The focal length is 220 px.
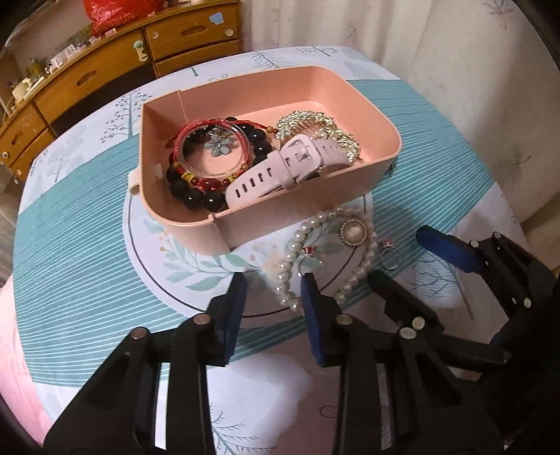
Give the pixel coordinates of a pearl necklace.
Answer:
(297,241)

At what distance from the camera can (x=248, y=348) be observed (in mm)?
110

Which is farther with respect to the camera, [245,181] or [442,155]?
[442,155]

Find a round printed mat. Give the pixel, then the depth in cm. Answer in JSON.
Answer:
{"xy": [175, 265], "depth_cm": 13.1}

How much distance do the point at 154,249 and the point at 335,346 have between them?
0.424 feet

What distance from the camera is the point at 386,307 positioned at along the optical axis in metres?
0.103

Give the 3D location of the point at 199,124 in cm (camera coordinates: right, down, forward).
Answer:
(-6.1, -7.7, 15.4)

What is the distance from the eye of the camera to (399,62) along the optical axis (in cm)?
27.5

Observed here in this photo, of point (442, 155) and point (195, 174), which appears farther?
point (442, 155)

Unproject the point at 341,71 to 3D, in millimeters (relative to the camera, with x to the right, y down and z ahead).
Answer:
(102, -223, 255)

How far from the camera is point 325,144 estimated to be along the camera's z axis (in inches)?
3.93

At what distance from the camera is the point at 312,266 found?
5.25 inches

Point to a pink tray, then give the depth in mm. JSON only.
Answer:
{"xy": [367, 104], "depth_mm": 146}

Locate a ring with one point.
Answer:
[389,260]

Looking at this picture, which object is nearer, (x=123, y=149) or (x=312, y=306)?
(x=312, y=306)

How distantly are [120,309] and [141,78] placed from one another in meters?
0.821

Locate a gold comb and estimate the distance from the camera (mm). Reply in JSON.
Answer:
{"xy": [314, 121], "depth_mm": 176}

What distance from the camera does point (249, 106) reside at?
0.187 meters

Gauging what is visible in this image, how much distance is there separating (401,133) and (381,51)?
277 millimetres

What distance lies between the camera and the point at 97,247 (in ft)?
0.431

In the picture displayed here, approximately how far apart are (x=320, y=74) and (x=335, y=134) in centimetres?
6.9

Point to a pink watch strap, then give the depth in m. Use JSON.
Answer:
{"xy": [280, 168], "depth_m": 0.095}

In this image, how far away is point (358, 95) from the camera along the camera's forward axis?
0.494 feet
